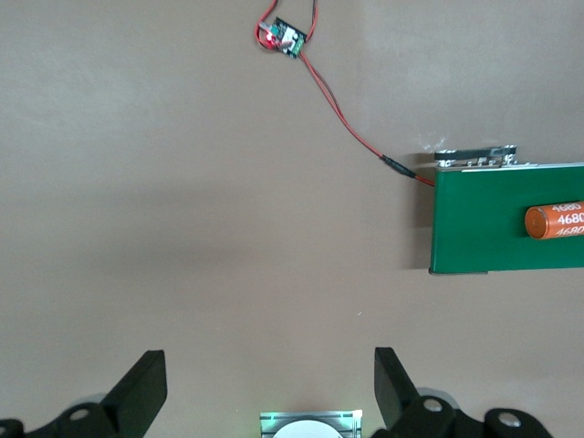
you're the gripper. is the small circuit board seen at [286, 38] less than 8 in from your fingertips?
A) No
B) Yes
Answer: A
